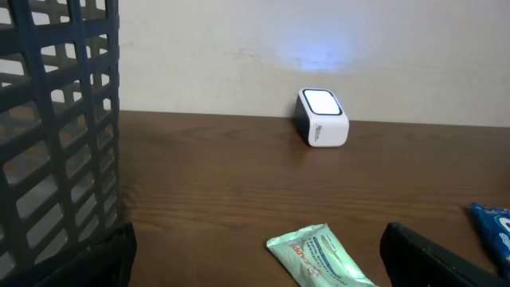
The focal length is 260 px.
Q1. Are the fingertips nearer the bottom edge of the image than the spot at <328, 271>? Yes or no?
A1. No.

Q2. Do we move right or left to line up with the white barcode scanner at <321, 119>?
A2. For the white barcode scanner at <321, 119>, it's right.

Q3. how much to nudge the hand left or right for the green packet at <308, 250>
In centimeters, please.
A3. Best guess: 5.7 cm right.

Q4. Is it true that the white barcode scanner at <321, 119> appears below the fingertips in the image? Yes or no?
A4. No.

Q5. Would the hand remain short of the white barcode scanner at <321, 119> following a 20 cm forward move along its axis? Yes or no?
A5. Yes.

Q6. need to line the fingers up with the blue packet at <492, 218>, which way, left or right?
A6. I'm going with right.

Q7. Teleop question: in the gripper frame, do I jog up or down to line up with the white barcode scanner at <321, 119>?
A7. You'd move down.

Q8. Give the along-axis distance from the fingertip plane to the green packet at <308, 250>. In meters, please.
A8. 0.129 m ahead.

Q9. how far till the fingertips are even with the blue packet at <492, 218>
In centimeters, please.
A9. About 20.7 cm.

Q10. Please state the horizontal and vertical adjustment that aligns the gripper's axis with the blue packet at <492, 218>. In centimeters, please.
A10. The gripper should go 33.3 cm right and 18.0 cm down.

